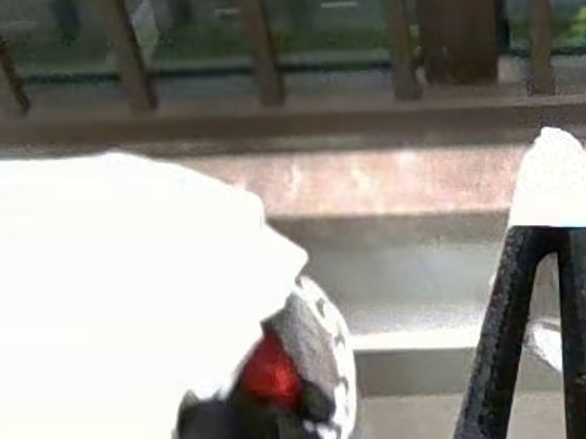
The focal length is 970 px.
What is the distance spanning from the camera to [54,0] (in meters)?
0.983

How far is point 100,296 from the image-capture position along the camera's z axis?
70.6 cm

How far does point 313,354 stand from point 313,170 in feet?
0.866

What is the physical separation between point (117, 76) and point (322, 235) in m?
0.268

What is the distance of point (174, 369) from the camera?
2.244ft

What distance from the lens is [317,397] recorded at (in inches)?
29.39

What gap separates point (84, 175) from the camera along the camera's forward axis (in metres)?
0.782

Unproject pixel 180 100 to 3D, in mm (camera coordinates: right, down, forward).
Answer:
(-105, -117, 1009)

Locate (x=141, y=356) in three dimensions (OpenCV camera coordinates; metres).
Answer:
(-0.096, 0.091, 0.686)

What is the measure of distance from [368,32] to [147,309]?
1.243 ft

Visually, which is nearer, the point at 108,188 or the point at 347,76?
the point at 108,188

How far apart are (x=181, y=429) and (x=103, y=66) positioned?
1.566ft

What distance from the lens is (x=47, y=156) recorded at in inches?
42.14

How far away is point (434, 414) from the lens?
105.2cm

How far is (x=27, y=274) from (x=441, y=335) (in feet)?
1.510

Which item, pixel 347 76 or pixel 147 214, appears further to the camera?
pixel 347 76

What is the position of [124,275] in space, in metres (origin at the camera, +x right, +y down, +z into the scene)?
(-0.110, 0.039, 0.713)

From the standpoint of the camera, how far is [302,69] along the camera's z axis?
975mm

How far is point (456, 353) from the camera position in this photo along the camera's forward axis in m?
1.028

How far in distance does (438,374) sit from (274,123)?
0.323 meters
